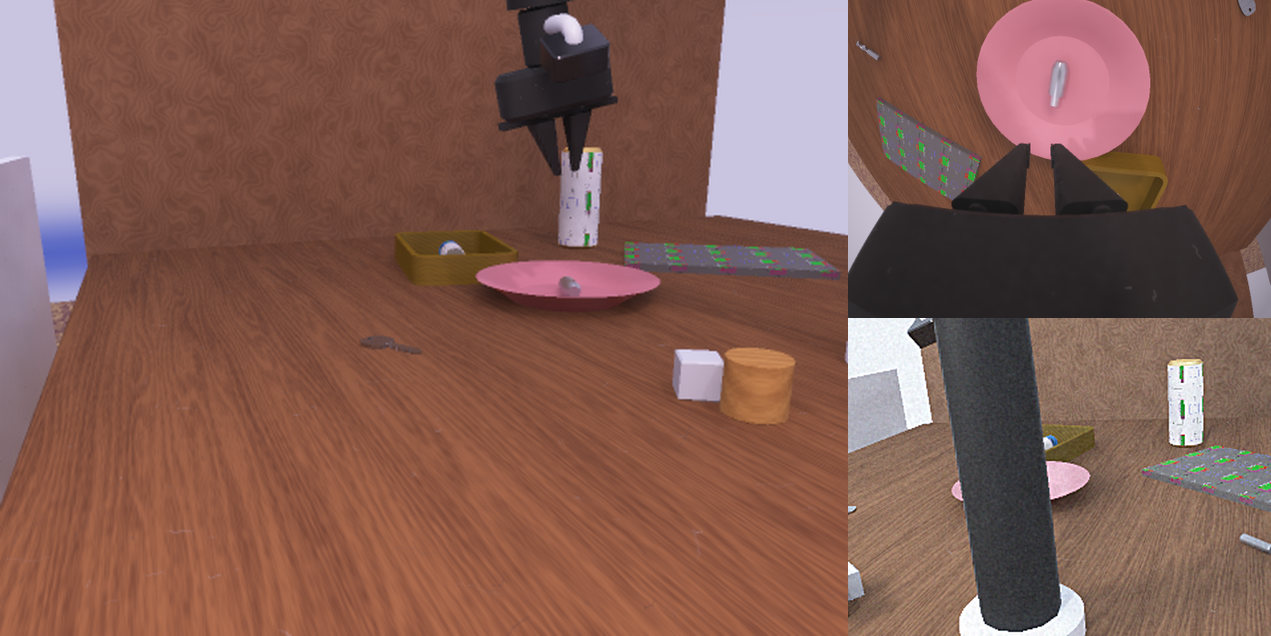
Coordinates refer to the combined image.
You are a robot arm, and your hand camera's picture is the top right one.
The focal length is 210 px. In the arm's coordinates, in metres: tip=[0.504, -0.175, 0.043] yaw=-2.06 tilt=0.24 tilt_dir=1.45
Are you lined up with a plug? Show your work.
Plug: at (1058, 82)
Going straight down, the gripper lands at: (1066, 82)
Gap right in the image ≈ -0.007 m
Gap up in the image ≈ 0.001 m
Image right, in the arm's axes = (cos(yaw), sin(yaw)) = (cos(-2.06), sin(-2.06)) = (-0.470, -0.883)
Image up, in the arm's axes = (-sin(yaw), cos(yaw)) = (0.883, -0.470)
Move = gap right * image right + gap up * image up = -0.007 * (-0.470, -0.883) + 0.001 * (0.883, -0.470) = (0.004, 0.006) m
Target = tip + move = (0.504, -0.175) + (0.004, 0.006) = (0.508, -0.169) m
Distance to move = sqrt(0.004^2 + 0.006^2) = 0.007 m
Lined up (within 0.02 m)? 0.007 < 0.02, so yes
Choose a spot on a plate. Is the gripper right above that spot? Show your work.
Plate: at (1091, 84)
Going straight down, the gripper lands at: (1066, 82)
Gap right in the image ≈ 0.025 m
Gap up in the image ≈ -0.002 m
Image right, in the arm's axes = (cos(yaw), sin(yaw)) = (cos(-2.06), sin(-2.06)) = (-0.470, -0.883)
Image up, in the arm's axes = (-sin(yaw), cos(yaw)) = (0.883, -0.470)
Move = gap right * image right + gap up * image up = 0.025 * (-0.470, -0.883) + (-0.002) * (0.883, -0.470) = (-0.014, -0.021) m
Target = tip + move = (0.504, -0.175) + (-0.014, -0.021) = (0.490, -0.196) m
Distance to move = sqrt((-0.014)^2 + (-0.021)^2) = 0.025 m
Lined up (within 0.02 m)? 0.025 >= 0.02, so no
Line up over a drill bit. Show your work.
Drill bit: at (869, 51)
Going straight down, the gripper lands at: (1066, 82)
Gap right in the image ≈ -0.309 m
Gap up in the image ≈ 0.043 m
Image right, in the arm's axes = (cos(yaw), sin(yaw)) = (cos(-2.06), sin(-2.06)) = (-0.470, -0.883)
Image up, in the arm's axes = (-sin(yaw), cos(yaw)) = (0.883, -0.470)
Move = gap right * image right + gap up * image up = -0.309 * (-0.470, -0.883) + 0.043 * (0.883, -0.470) = (0.183, 0.253) m
Target = tip + move = (0.504, -0.175) + (0.183, 0.253) = (0.687, 0.078) m
Distance to move = sqrt(0.183^2 + 0.253^2) = 0.312 m
Lined up to begin with (within 0.02 m)? 0.312 >= 0.02, so no
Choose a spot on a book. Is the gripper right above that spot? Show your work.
Book: at (925, 152)
Going straight down, the gripper lands at: (1066, 82)
Gap right in the image ≈ -0.229 m
Gap up in the image ≈ -0.139 m
Image right, in the arm's axes = (cos(yaw), sin(yaw)) = (cos(-2.06), sin(-2.06)) = (-0.470, -0.883)
Image up, in the arm's axes = (-sin(yaw), cos(yaw)) = (0.883, -0.470)
Move = gap right * image right + gap up * image up = -0.229 * (-0.470, -0.883) + (-0.139) * (0.883, -0.470) = (-0.015, 0.268) m
Target = tip + move = (0.504, -0.175) + (-0.015, 0.268) = (0.489, 0.093) m
Distance to move = sqrt((-0.015)^2 + 0.268^2) = 0.268 m
Lined up (within 0.02 m)? 0.268 >= 0.02, so no
